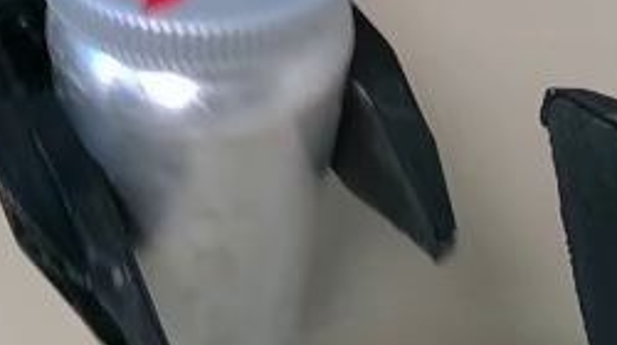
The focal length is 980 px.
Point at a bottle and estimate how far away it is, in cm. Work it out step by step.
Position in the image: (203, 141)
Opposite edges: (62, 105), (341, 105)
Apparent size = 341 - 62 = 279 px
Actual size ~ 4.8 cm
Distance from the camera = focal length * actual size / apparent size = 980 * 4.8 / 279 = 16.9 cm
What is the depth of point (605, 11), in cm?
39.6
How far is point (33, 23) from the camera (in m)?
0.193
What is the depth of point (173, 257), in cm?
17.4
